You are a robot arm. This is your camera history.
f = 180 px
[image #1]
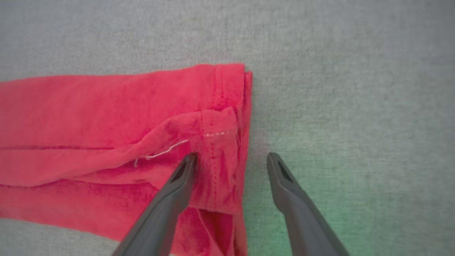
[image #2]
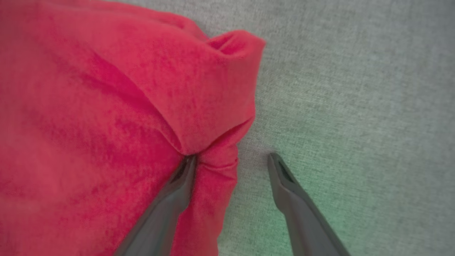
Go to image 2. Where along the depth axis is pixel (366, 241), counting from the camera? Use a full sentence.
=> The photo places pixel (366, 241) at a depth of 3.8in.
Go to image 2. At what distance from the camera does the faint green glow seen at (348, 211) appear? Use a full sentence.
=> The distance between the lens and the faint green glow seen at (348, 211) is 3.8in.
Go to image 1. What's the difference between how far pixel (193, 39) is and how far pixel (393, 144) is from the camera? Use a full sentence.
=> The range offset of pixel (193, 39) beyond pixel (393, 144) is 1.4in.
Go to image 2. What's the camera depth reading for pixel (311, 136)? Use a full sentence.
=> Seen from the camera, pixel (311, 136) lies at a depth of 3.7in.
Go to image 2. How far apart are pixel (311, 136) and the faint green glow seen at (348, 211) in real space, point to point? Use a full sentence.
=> Pixel (311, 136) and the faint green glow seen at (348, 211) sit about 1.9in from each other.
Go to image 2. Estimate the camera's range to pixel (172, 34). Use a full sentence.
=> From where the picture was taken, pixel (172, 34) is about 3.3in away.
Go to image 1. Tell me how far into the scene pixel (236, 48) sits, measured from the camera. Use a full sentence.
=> The estimated depth of pixel (236, 48) from the camera is 4.9in.
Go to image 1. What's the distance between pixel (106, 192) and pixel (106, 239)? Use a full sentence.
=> A string stretched from pixel (106, 192) to pixel (106, 239) would measure 1.5in.
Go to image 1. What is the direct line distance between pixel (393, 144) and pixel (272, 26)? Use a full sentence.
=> Pixel (393, 144) and pixel (272, 26) sit about 4.2in from each other.
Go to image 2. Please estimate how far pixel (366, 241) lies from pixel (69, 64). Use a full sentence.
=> The Euclidean distance from pixel (366, 241) to pixel (69, 64) measures 7.9in.
